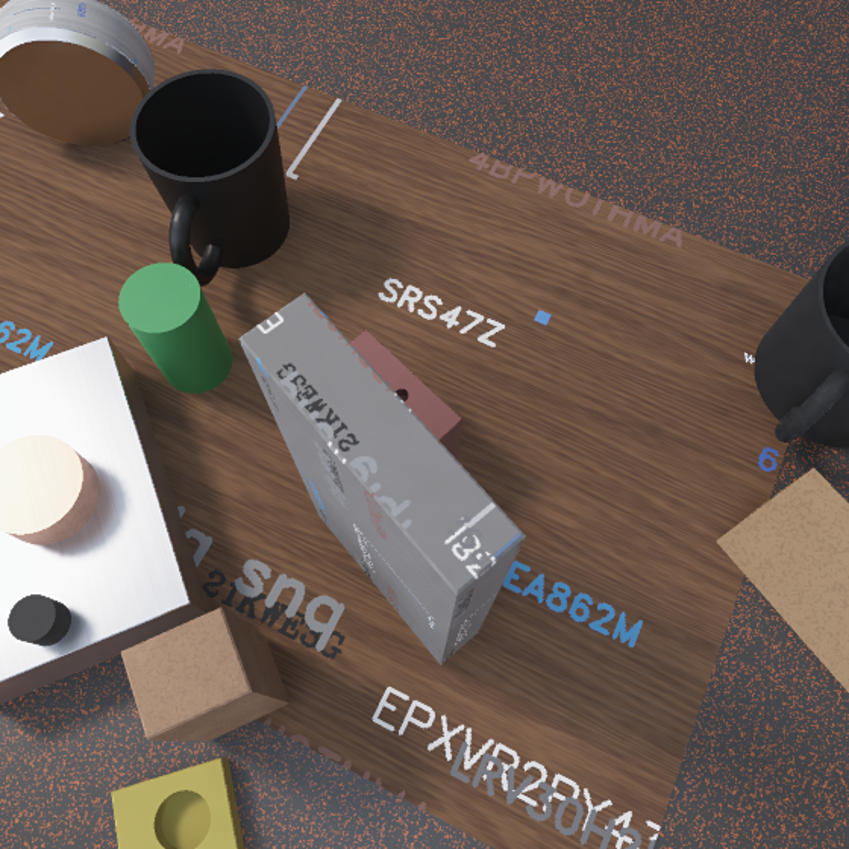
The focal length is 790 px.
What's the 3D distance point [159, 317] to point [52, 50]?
17.1 cm

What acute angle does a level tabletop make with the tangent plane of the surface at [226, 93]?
87°

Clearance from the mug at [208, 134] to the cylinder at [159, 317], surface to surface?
0.7 cm

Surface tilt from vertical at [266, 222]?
4°

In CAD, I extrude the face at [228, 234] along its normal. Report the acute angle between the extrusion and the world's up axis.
86°

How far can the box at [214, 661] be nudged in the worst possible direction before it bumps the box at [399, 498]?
5.5 cm

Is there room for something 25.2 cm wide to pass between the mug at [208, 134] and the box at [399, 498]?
No

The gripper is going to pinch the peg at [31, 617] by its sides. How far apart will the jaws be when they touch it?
1.9 cm

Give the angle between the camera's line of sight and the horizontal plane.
68°

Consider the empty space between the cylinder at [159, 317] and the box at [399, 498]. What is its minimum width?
9.2 cm

